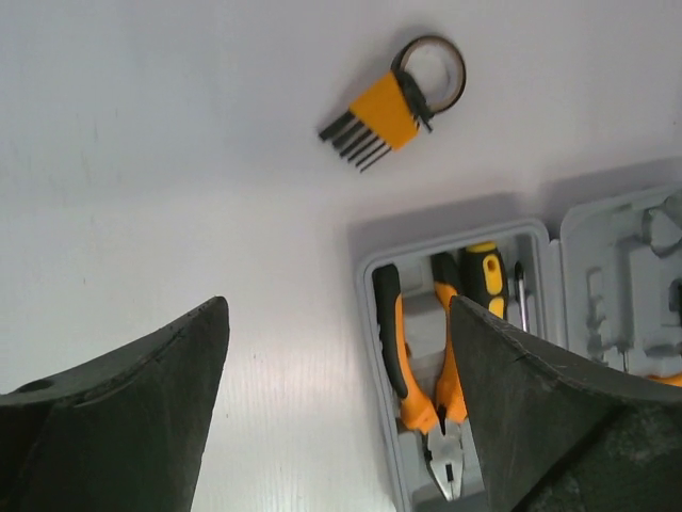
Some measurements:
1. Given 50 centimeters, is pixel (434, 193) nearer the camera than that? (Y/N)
Y
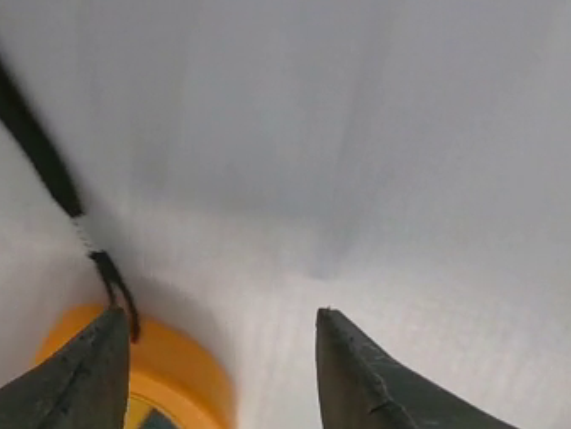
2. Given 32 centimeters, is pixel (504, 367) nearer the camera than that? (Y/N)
Y
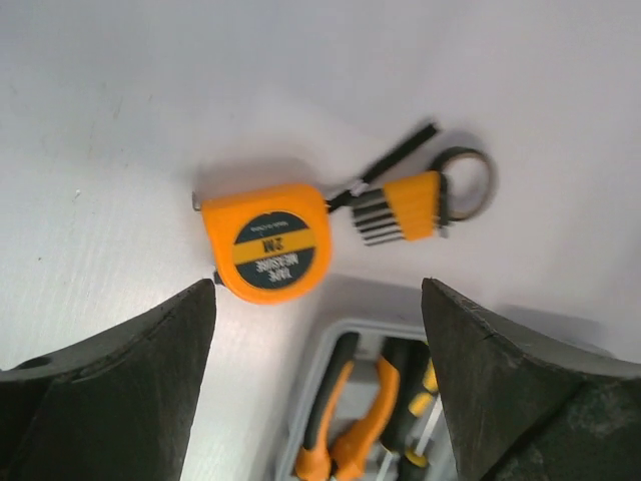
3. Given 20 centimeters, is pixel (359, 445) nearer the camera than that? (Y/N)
N
